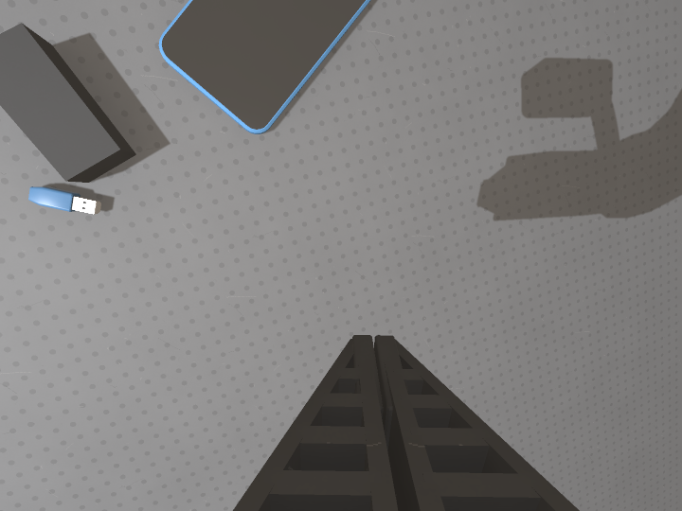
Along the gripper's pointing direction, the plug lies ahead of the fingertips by 117 mm.
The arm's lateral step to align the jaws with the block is 158 mm left.
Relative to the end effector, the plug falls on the left.
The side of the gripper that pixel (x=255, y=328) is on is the left.
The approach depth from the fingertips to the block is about 115 mm.
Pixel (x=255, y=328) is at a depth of 241 mm.
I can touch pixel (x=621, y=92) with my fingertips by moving 241 mm right, 88 mm up and 245 mm forward.
